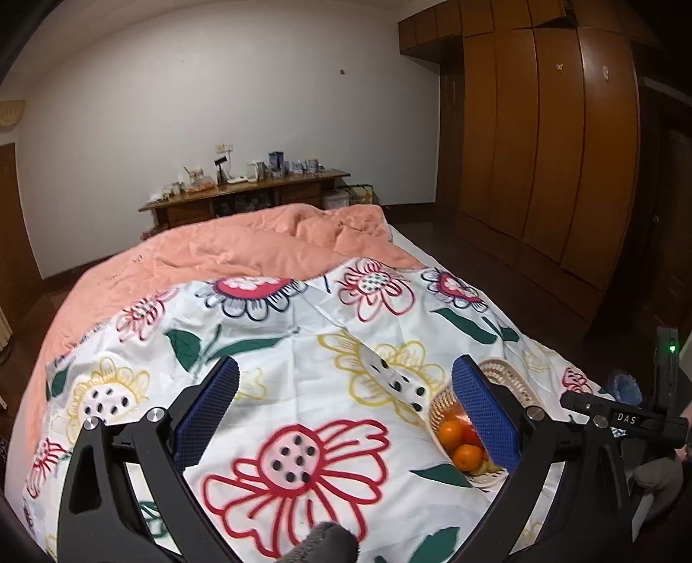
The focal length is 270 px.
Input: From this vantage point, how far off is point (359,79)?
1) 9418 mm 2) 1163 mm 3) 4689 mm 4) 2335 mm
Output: 4
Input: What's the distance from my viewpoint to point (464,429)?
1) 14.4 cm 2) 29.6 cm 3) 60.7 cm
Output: 2
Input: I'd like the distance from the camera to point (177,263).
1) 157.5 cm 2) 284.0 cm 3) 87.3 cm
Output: 3
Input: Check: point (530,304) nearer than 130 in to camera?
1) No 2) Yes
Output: 2
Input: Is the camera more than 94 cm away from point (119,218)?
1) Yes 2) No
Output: 1
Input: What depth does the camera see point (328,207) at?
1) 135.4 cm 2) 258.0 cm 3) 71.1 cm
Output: 2
